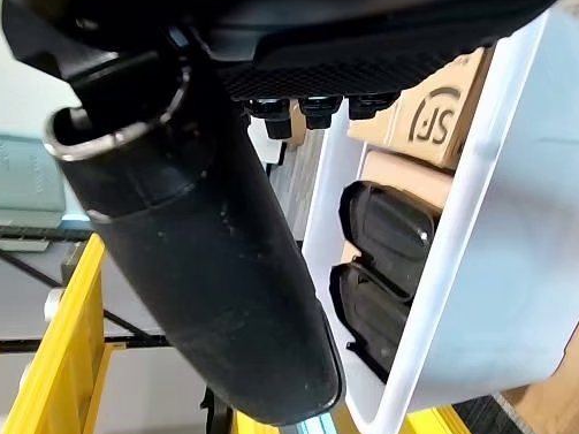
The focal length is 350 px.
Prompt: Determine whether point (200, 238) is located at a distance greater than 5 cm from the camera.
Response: yep

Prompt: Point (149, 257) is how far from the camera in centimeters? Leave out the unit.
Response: 6.4

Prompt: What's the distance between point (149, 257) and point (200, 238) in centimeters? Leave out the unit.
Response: 1.0

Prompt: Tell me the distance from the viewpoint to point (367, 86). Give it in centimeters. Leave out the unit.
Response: 7.5

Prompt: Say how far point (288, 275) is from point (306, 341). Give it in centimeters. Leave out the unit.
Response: 1.9

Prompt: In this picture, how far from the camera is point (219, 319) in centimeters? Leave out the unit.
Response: 7.3

